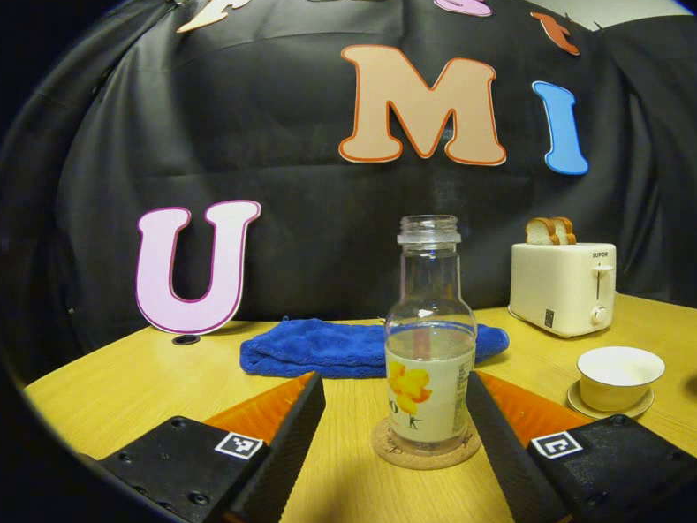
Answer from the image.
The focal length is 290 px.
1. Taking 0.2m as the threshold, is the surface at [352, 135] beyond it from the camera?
yes
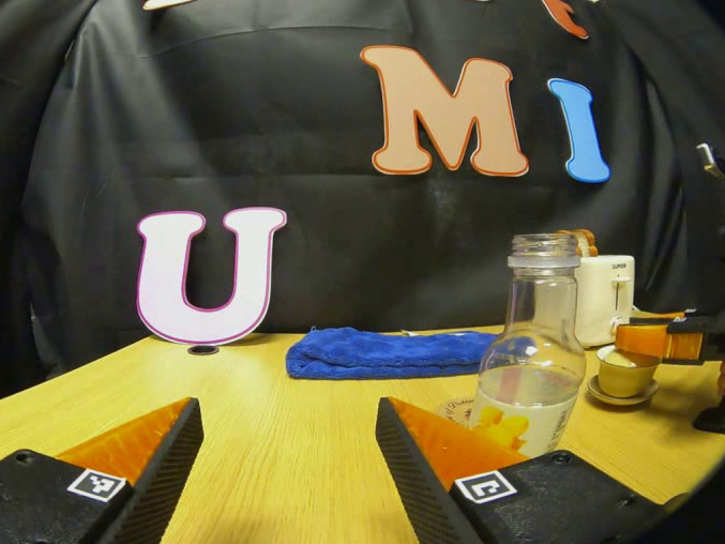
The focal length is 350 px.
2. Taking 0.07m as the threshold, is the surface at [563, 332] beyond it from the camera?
yes
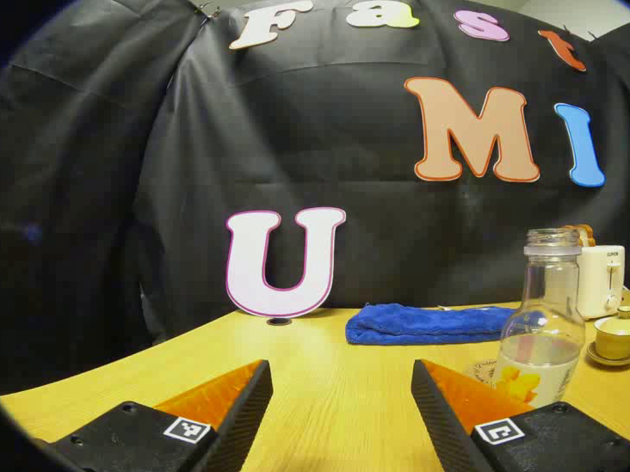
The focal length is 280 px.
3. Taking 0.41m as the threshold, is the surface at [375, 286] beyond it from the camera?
yes
